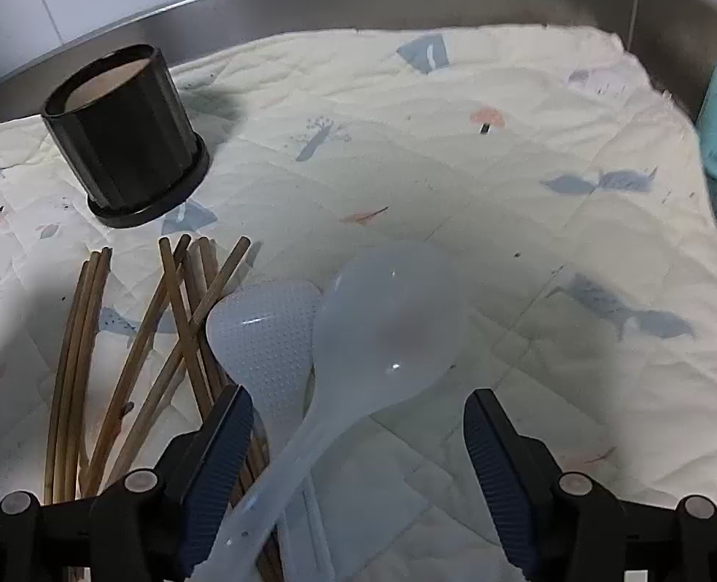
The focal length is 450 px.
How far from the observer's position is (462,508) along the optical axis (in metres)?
0.176

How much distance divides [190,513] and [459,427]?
15.1 cm

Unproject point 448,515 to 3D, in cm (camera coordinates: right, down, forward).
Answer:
(3.9, 9.8, 17.5)

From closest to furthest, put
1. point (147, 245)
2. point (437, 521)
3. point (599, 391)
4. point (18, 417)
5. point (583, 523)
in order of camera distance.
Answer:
point (583, 523), point (437, 521), point (599, 391), point (18, 417), point (147, 245)

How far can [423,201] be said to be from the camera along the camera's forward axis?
28.7 cm

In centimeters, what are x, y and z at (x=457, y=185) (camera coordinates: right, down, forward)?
(6.7, -7.1, 29.2)

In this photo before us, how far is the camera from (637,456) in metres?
0.174

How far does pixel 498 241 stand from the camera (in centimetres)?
25.9

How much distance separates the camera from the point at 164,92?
276 mm

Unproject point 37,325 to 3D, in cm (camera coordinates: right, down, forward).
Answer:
(-23.8, 2.8, 27.0)

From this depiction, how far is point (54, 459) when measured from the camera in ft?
0.675

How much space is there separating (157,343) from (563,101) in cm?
36.1

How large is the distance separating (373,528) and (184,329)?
0.477 feet

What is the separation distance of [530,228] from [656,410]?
0.439 feet

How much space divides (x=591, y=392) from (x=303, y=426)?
0.142 m

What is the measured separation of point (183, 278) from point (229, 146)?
14.1 cm

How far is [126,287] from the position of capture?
28.1 cm

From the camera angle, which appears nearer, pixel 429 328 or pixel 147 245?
pixel 429 328

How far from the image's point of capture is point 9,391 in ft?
0.784

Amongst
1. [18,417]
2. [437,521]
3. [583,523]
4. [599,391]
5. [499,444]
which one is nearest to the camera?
[583,523]

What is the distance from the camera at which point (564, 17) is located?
0.373 m

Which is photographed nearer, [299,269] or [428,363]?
[428,363]

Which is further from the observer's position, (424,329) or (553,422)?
(424,329)
